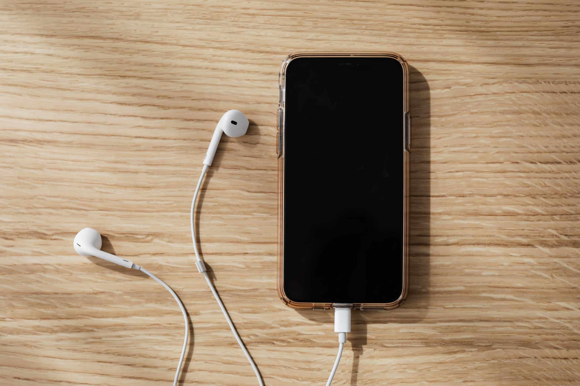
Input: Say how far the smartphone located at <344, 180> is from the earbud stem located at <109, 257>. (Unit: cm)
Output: 14.2
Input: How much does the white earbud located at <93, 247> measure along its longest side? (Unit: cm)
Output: 3.7
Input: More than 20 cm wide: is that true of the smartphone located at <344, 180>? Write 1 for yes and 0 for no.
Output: 0
